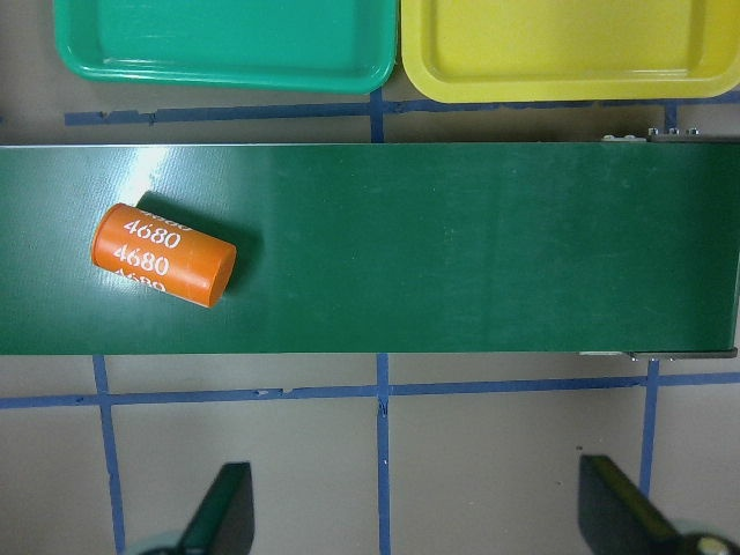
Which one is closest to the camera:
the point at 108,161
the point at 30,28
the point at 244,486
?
the point at 244,486

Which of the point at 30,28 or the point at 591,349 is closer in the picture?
the point at 591,349

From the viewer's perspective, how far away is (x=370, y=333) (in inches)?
15.24

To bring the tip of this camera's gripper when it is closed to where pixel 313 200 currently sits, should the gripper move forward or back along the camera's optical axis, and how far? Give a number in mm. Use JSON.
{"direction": "forward", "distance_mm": 212}

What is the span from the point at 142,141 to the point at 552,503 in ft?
1.561

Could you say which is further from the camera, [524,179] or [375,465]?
[375,465]

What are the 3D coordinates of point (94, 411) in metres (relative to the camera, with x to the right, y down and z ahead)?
(-0.246, 0.118, 0.475)

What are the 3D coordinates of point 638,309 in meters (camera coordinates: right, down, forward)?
(0.191, 0.023, 0.385)

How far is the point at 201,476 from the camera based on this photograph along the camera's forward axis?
1.601 ft

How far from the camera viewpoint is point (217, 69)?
0.405 meters

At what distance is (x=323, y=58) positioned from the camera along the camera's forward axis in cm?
41.7

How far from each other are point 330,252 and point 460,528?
30.0 centimetres

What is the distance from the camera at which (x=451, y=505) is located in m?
0.494

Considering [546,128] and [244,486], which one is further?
[546,128]

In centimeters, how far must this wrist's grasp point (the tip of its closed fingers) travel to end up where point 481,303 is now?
23.7

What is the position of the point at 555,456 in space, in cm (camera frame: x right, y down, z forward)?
(16.5, 16.1, 48.5)

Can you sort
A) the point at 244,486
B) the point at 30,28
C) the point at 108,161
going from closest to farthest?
the point at 244,486 → the point at 108,161 → the point at 30,28

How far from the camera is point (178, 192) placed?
37.3 centimetres

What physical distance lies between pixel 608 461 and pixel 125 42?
0.439m

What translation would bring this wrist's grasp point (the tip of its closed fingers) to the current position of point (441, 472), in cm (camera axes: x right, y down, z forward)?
(5.0, 11.9, 32.7)

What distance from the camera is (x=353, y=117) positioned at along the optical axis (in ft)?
1.406

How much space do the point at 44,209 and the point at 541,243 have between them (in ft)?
1.143

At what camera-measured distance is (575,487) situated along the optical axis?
0.491 metres

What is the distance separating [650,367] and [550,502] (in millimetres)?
153

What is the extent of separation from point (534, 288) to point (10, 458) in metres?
0.481

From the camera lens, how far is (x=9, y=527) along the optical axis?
1.635 ft

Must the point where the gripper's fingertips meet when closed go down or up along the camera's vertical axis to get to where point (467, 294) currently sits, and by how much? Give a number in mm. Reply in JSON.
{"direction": "up", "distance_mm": 46}
